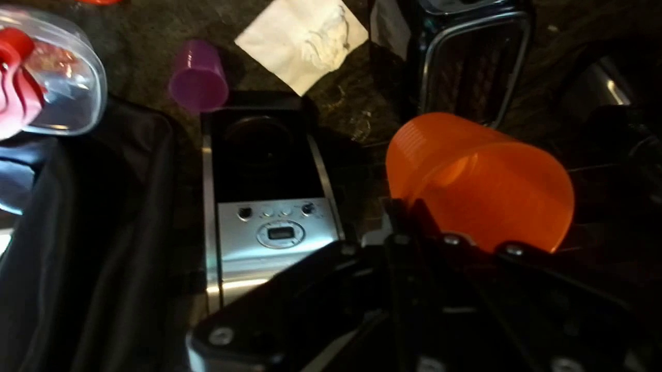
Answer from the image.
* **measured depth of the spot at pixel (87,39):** 48.7 cm.
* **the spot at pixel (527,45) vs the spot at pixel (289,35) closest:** The spot at pixel (527,45).
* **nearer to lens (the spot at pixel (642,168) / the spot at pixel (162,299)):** The spot at pixel (162,299).
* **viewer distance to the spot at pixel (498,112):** 55.1 cm.
